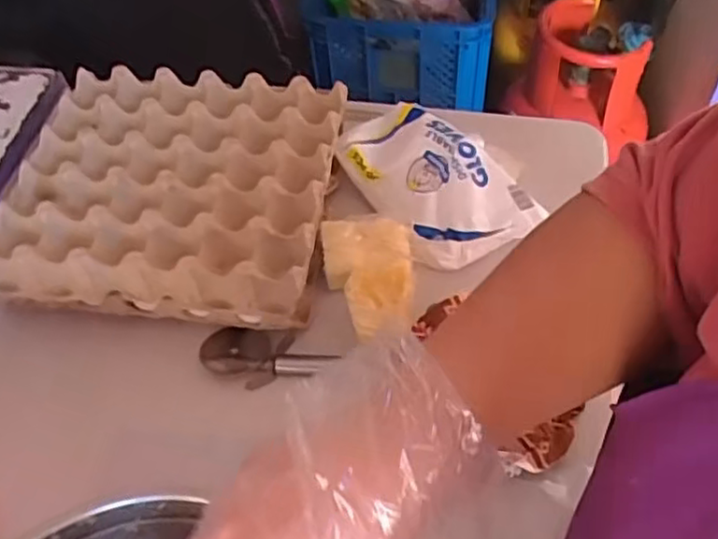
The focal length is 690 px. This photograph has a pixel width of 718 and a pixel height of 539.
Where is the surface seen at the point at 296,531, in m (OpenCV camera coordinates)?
(-0.025, 0.106, 0.280)

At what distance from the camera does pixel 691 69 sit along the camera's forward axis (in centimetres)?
128.3

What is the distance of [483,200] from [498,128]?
14.5 cm

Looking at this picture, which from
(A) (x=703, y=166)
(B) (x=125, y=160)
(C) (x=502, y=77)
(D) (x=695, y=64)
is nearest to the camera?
(A) (x=703, y=166)

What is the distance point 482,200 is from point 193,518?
0.422 meters

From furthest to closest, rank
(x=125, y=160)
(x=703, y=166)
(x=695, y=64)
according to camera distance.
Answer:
(x=695, y=64) > (x=125, y=160) > (x=703, y=166)

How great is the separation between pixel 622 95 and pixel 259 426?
1.037m

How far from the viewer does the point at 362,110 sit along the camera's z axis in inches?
33.11

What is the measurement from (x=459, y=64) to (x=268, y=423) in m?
0.935

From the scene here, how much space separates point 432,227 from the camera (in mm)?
701

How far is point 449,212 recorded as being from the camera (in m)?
0.697

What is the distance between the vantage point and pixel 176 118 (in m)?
0.734

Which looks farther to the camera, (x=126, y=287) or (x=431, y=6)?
(x=431, y=6)

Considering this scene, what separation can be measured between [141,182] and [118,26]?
0.521 meters

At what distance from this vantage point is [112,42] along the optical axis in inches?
44.35

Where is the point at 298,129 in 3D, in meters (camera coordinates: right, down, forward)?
(-0.060, -0.142, 0.708)

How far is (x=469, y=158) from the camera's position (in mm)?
701

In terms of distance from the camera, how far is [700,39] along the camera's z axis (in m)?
1.235

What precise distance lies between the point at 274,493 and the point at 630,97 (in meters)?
1.240

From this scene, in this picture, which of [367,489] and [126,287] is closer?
[367,489]

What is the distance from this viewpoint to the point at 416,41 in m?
1.269

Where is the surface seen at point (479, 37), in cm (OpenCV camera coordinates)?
(22.1, -42.3, 125.3)
